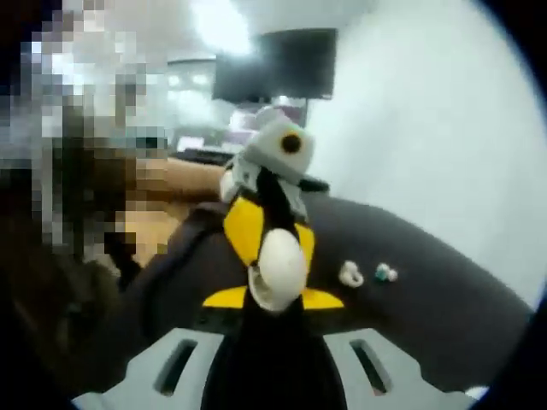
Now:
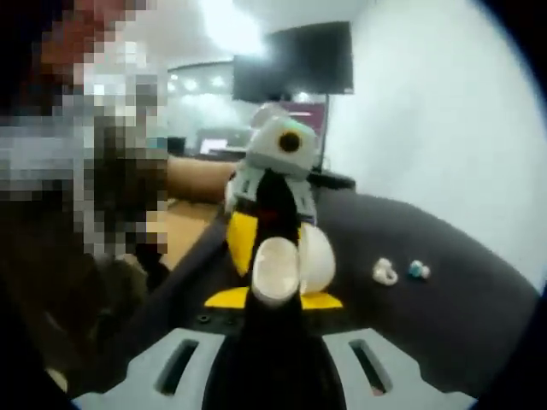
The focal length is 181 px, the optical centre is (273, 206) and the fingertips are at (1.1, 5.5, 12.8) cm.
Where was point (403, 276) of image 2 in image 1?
[369, 279]
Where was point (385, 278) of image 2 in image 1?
[351, 281]
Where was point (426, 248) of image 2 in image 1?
[395, 251]
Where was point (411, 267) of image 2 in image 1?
[377, 271]
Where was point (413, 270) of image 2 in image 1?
[379, 273]
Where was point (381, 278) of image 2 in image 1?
[346, 280]
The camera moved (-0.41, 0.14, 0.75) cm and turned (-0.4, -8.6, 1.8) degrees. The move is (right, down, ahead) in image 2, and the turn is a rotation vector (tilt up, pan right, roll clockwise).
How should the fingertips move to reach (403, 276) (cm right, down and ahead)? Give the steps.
Match in image 1: (369, 279)
Lens distortion: too large to triangulate
Depth by eye ~ 15.0 cm
Right of the camera ~ 14.2 cm
Down from the camera ~ 7.8 cm
Offset = (right, down, depth) - fingertips = (14.2, 7.8, 15.0) - (1.1, 5.5, 12.8) = (13.1, 2.3, 2.2) cm
Between the fingers? no
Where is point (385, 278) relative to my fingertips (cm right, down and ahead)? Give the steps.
Match in image 1: (351, 281)
Lens distortion: too large to triangulate
Depth by eye ~ 13.8 cm
Right of the camera ~ 10.7 cm
Down from the camera ~ 6.9 cm
Offset = (right, down, depth) - fingertips = (10.7, 6.9, 13.8) - (1.1, 5.5, 12.8) = (9.6, 1.4, 1.0) cm
Between the fingers? no
